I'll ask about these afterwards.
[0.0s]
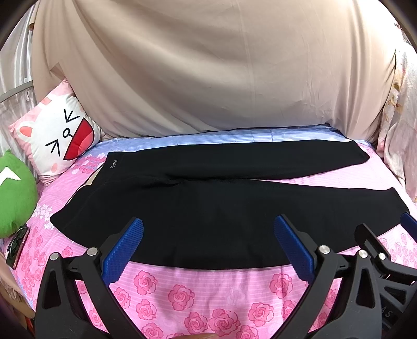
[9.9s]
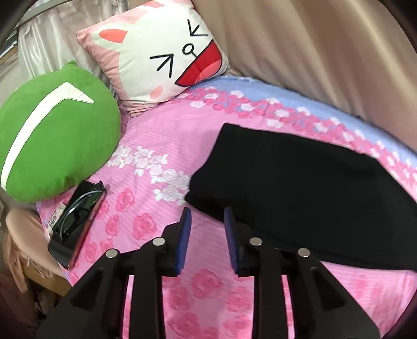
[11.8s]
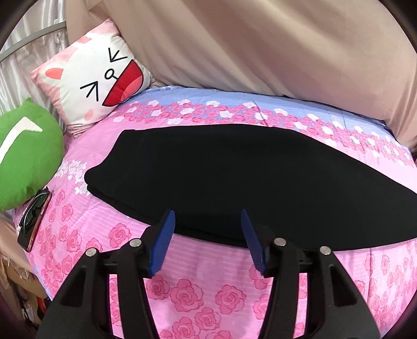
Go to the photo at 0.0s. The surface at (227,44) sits 30 cm from the camera.
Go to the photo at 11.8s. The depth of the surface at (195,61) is 41 cm.
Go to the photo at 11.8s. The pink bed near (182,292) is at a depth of 14 cm.
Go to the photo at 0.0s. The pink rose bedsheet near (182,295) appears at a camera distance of 17 cm.
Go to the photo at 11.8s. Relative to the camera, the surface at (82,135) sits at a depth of 39 cm.
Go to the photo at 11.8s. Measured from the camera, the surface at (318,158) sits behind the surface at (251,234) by 15 cm.
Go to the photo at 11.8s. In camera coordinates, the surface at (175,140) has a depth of 28 cm.
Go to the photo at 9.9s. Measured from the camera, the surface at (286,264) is 6 cm away.
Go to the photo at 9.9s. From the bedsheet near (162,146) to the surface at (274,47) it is 40 cm.
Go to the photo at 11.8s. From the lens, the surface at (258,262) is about 7 cm away.
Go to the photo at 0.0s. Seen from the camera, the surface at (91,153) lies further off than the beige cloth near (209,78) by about 20 cm.
